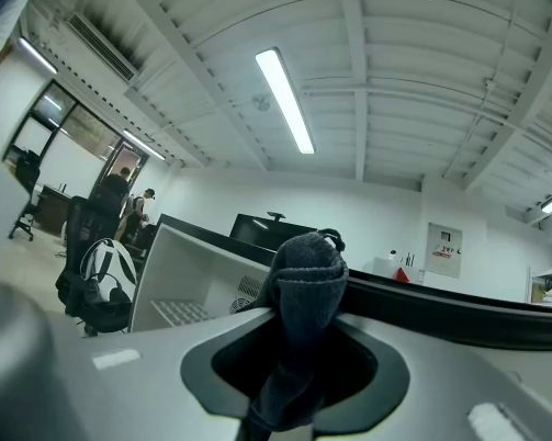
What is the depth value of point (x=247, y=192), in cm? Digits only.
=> 308
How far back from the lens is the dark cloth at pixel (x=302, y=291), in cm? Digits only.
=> 8
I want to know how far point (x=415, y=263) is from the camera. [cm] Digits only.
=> 147
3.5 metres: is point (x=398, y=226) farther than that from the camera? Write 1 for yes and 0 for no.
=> 0
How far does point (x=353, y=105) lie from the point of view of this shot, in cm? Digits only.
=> 143
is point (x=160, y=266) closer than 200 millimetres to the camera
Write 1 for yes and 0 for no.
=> 0
